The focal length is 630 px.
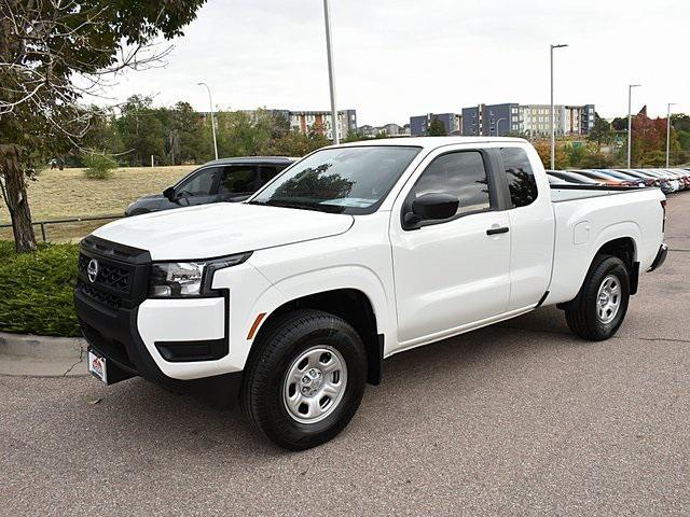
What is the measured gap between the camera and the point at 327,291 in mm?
3666

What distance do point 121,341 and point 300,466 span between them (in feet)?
3.94

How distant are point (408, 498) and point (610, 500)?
100 centimetres

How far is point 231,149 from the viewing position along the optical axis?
7894cm

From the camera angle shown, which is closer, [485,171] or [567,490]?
[567,490]

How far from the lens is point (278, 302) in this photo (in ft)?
11.2

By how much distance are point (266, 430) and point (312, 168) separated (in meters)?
2.15

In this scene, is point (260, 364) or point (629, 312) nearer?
point (260, 364)

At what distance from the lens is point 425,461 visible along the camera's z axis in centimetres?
352

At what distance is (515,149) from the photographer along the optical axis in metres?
5.04

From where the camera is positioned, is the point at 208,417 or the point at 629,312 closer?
the point at 208,417

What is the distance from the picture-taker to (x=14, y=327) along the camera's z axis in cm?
560

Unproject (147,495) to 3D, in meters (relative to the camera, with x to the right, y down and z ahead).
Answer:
(-1.02, 1.22, 3.21)

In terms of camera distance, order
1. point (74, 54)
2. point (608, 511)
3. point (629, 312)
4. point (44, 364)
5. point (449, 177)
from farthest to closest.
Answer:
1. point (74, 54)
2. point (629, 312)
3. point (44, 364)
4. point (449, 177)
5. point (608, 511)

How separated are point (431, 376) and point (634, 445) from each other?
1.60 m

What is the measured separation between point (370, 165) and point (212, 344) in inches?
72.8

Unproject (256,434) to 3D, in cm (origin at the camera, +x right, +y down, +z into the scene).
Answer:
(-55, 110, 390)

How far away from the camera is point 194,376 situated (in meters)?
3.29

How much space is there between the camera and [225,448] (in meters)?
3.73

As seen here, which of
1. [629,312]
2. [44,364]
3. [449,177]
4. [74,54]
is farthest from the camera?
[74,54]

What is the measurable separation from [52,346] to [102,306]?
218cm

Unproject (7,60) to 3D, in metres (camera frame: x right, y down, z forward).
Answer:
(-3.92, -2.29, 7.27)

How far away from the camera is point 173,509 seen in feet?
10.1
